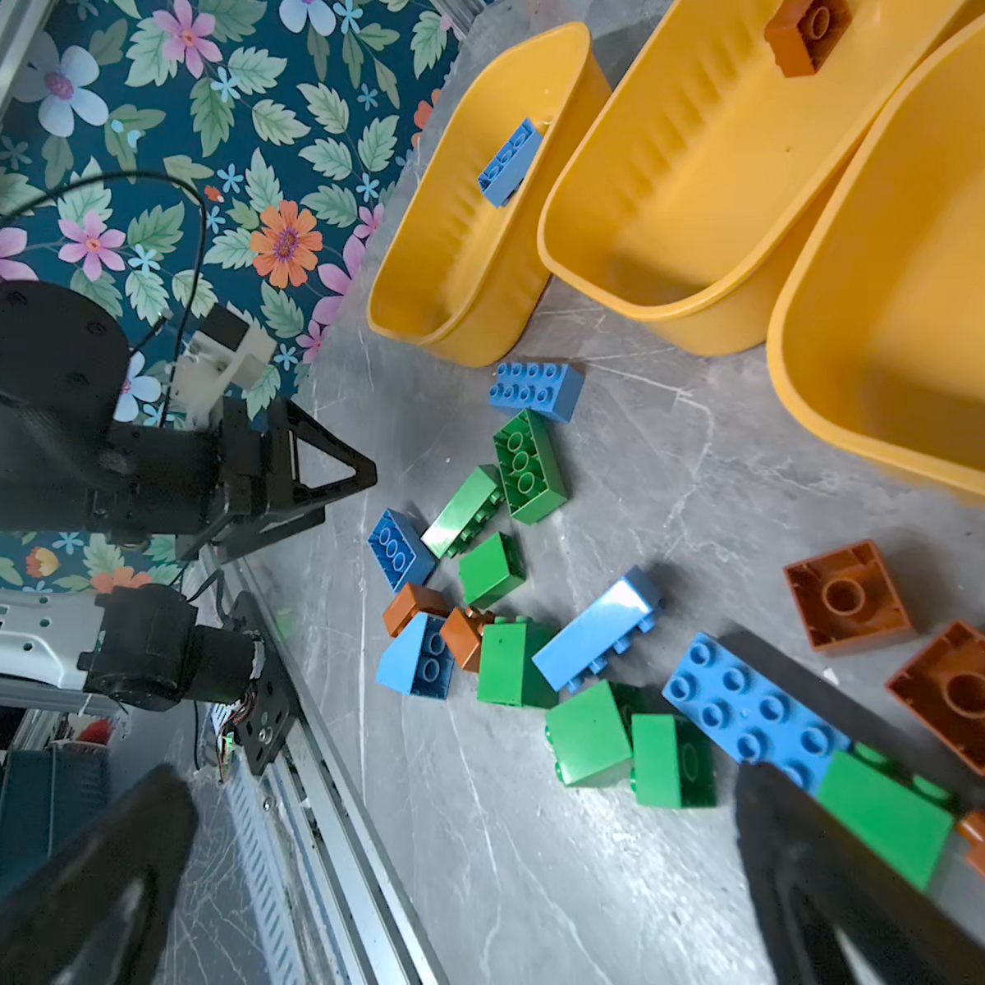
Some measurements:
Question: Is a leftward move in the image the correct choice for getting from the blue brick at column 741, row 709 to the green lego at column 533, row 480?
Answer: yes

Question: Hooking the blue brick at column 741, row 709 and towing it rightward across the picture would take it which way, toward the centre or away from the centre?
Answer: away from the centre

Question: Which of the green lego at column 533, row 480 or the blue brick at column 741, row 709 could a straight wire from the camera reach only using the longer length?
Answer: the green lego

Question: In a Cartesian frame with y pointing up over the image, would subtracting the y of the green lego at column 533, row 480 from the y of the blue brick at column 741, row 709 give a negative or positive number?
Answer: negative

